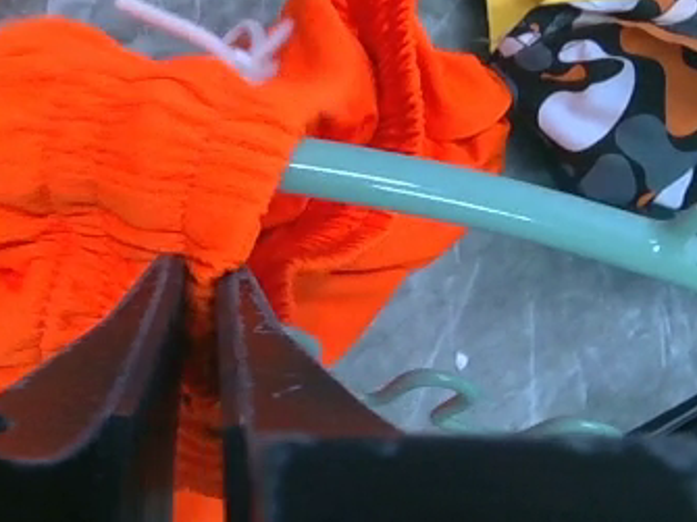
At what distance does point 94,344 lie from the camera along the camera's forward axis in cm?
10.2

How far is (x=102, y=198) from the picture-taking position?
14.5cm

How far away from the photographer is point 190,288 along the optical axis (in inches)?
5.57

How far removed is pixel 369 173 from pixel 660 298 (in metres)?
0.408

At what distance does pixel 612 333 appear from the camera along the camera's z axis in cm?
48.8

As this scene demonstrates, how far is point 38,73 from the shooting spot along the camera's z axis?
0.485 ft

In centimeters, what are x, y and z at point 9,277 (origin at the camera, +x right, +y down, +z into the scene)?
(-6.7, 0.4, 15.5)

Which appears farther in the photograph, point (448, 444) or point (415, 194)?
point (415, 194)

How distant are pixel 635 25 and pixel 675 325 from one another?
0.758 feet

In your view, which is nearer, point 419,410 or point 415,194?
point 419,410

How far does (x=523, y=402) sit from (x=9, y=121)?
35.3cm

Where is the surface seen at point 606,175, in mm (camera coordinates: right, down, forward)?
(115, -39, 385)

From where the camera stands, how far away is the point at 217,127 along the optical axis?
0.145 m

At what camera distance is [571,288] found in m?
0.476

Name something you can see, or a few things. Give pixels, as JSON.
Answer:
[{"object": "white drawstring", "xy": [244, 61]}]

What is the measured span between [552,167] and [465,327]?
0.113 m

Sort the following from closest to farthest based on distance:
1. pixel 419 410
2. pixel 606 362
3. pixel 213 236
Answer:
pixel 419 410 → pixel 213 236 → pixel 606 362

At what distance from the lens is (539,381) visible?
0.456 m
